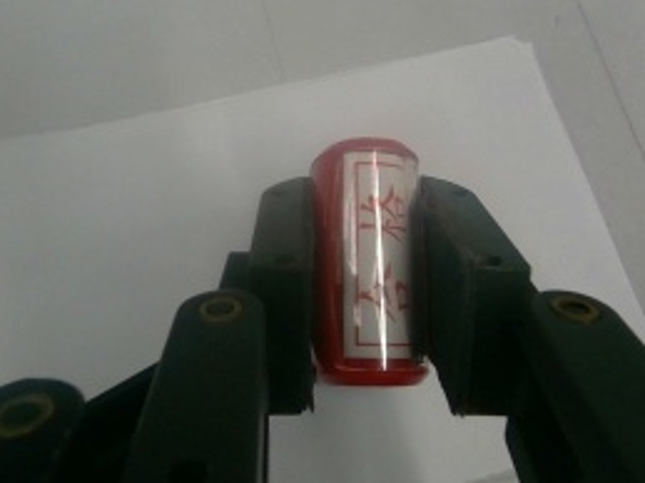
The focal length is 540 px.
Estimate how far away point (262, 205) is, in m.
0.10
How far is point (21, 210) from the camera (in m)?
0.14
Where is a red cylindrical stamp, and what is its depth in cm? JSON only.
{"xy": [364, 170], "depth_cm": 10.1}
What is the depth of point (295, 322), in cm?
7.7
